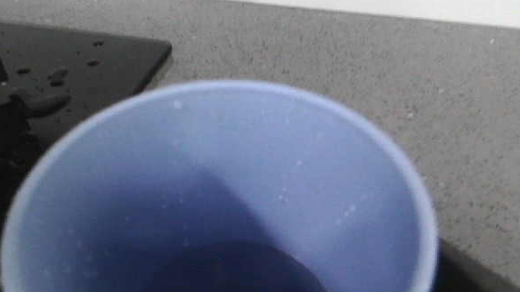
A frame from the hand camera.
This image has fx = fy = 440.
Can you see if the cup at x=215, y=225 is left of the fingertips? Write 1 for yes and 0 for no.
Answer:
1
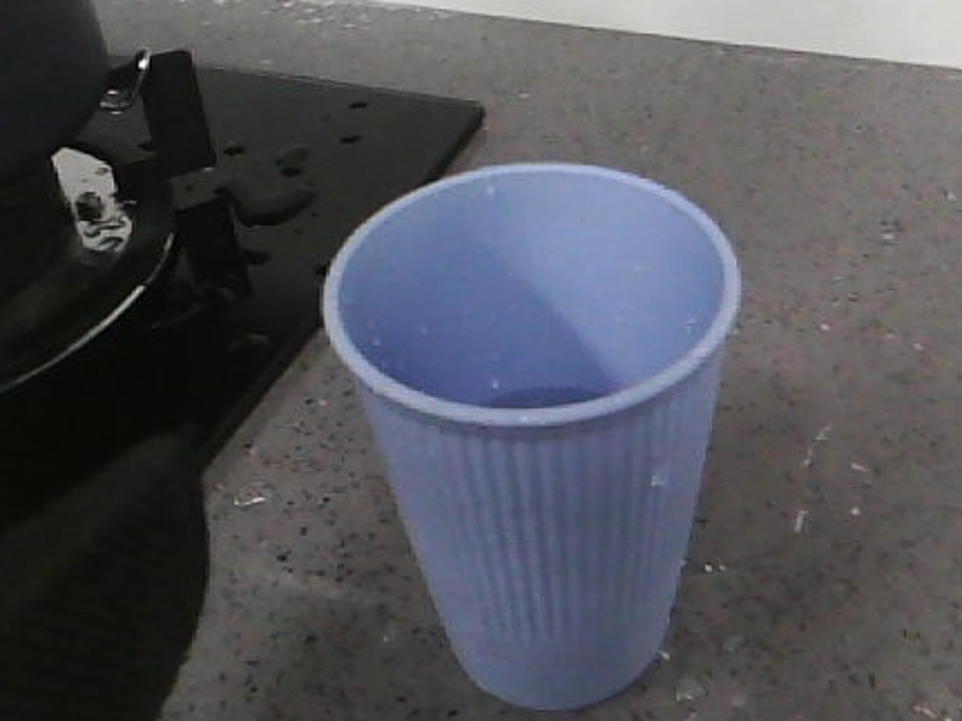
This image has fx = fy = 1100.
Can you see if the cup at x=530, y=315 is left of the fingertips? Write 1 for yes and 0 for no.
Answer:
1
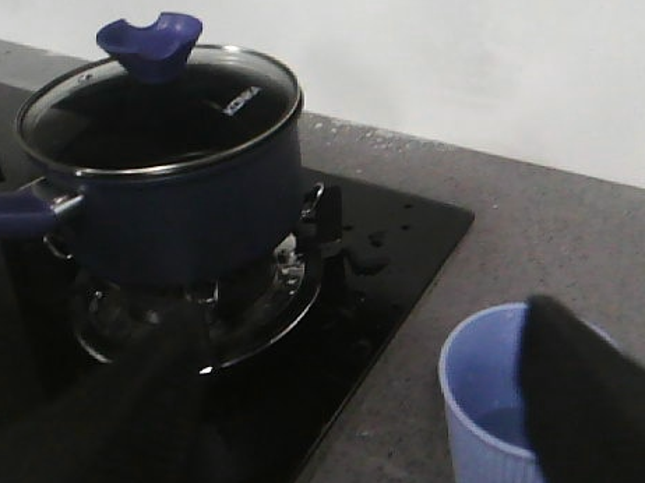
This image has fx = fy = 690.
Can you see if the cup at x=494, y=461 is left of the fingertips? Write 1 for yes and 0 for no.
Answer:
0
